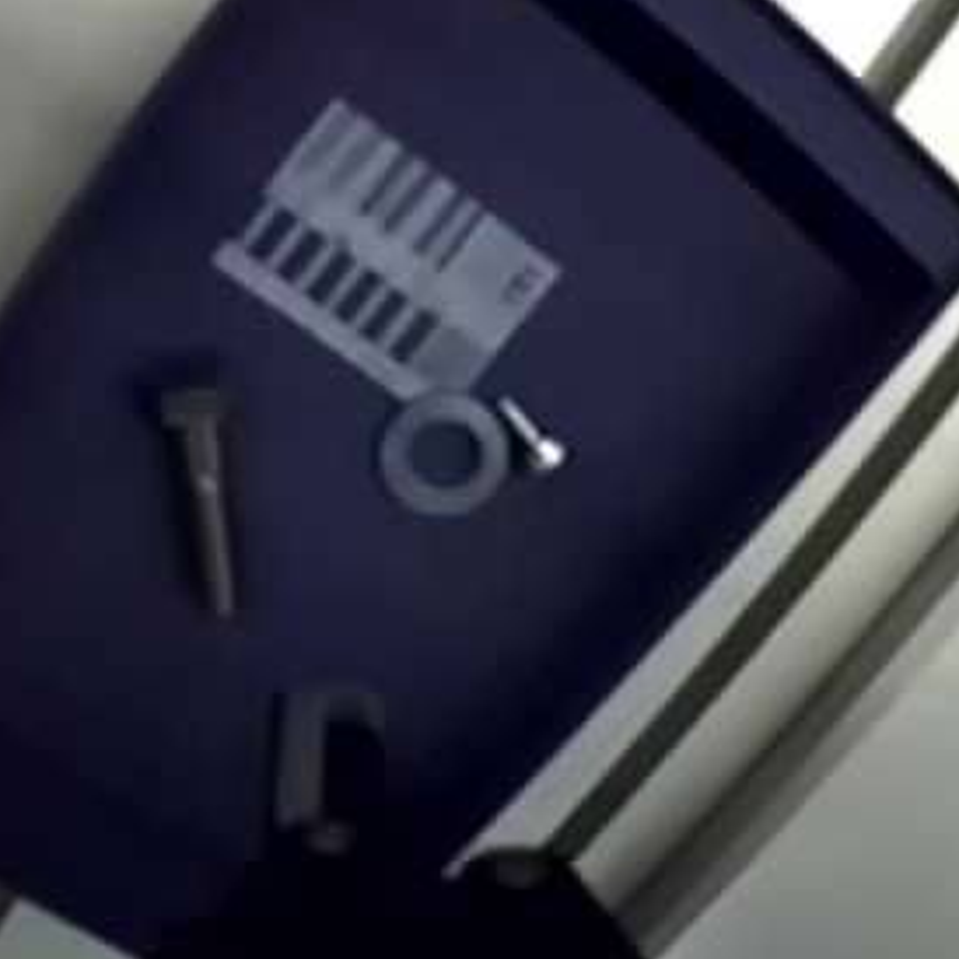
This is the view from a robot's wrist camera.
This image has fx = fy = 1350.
How wide is the washer, for grasping purposes in centimeters? Just the number. 2.3
Tell me if the white label is wider than 2 cm. Answer yes or no. yes
